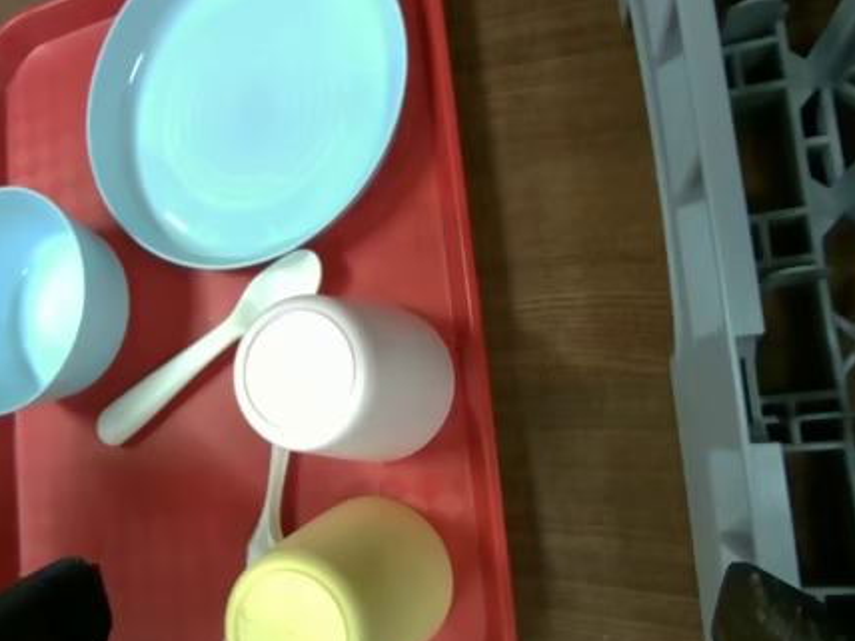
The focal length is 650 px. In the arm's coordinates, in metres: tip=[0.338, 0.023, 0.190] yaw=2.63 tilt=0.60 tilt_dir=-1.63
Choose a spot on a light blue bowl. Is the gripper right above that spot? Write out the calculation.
Light blue bowl: pixel (22, 284)
Going straight down, the gripper lands at: (536, 477)
Offset right in the picture ≈ -0.295 m
Offset up in the picture ≈ 0.102 m
Picture right, in the arm's axes = (cos(yaw), sin(yaw)) = (cos(2.63), sin(2.63)) = (-0.872, 0.490)
Picture up, in the arm's axes = (-sin(yaw), cos(yaw)) = (-0.490, -0.872)
Move = offset right × picture right + offset up × picture up = -0.295 × (-0.872, 0.490) + 0.102 × (-0.490, -0.872) = (0.207, -0.233) m
Target = tip + move = (0.338, 0.023) + (0.207, -0.233) = (0.545, -0.210) m
Length of the move = √(0.207² + (-0.233)²) = 0.312 m
Lined up (within 0.02 m)? 0.312 ≥ 0.02, so no
